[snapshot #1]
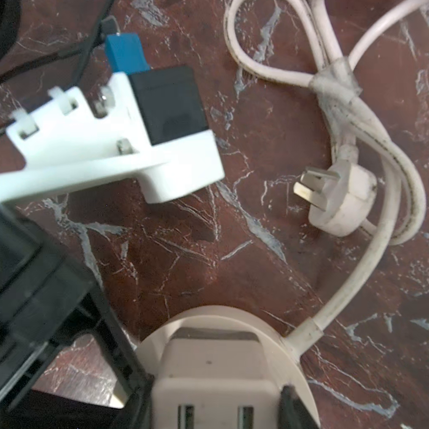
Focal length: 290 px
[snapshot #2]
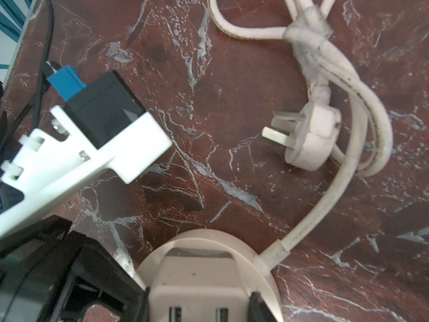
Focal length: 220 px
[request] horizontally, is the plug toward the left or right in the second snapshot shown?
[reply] right
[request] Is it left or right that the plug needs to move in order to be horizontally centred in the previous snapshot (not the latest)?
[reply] left
